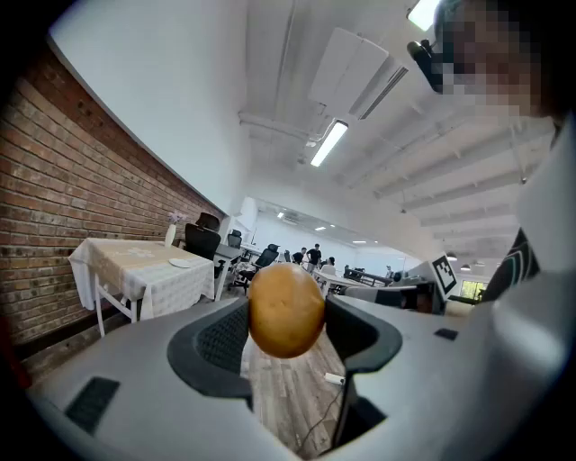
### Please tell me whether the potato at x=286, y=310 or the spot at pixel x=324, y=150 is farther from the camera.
The spot at pixel x=324, y=150

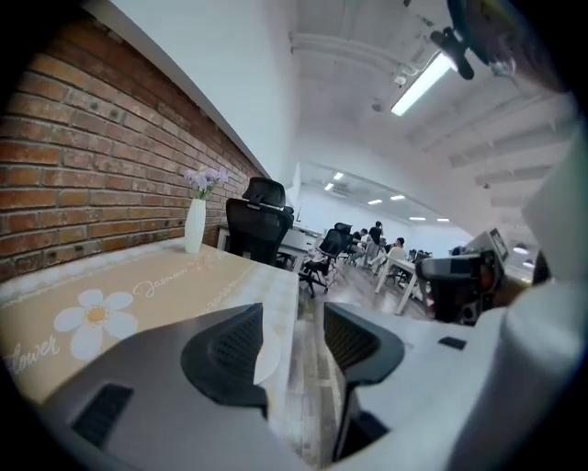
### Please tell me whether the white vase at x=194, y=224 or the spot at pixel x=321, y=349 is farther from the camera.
The spot at pixel x=321, y=349

